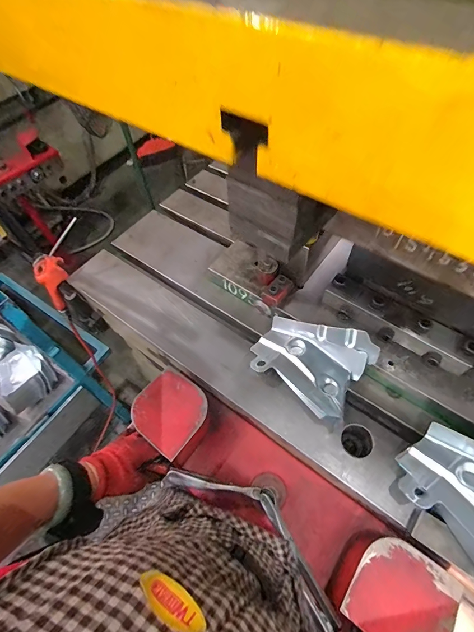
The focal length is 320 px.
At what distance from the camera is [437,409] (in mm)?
519

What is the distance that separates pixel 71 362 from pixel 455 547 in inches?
37.42

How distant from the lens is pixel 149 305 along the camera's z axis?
2.222 ft

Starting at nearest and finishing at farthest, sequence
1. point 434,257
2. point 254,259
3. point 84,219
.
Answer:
point 434,257 < point 254,259 < point 84,219

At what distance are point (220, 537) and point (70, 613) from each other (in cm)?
24.4

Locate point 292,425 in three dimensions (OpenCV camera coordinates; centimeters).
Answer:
(9.4, 18.7, 55.1)

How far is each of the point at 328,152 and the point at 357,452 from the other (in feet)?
1.644

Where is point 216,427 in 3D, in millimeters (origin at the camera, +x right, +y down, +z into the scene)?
(-38, 207, 595)

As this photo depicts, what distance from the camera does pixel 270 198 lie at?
11.65 inches

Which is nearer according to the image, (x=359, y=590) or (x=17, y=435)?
(x=359, y=590)

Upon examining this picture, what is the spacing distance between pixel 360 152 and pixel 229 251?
51.2 cm

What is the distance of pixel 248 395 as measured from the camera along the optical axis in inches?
22.80

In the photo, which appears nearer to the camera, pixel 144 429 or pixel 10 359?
pixel 144 429

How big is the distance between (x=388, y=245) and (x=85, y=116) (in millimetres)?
1712

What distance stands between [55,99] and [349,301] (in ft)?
5.945

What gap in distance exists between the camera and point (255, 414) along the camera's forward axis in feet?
1.862

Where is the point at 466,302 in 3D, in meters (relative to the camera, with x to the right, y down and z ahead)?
(0.344, -0.021, 0.482)

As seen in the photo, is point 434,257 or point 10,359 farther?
point 10,359

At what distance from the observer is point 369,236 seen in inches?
17.31

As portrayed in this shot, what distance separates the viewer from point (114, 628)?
0.178 metres

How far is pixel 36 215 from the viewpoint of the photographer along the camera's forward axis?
1617 mm

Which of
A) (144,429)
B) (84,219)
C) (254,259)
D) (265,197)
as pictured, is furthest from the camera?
(84,219)

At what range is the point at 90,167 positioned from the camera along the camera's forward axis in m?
1.986
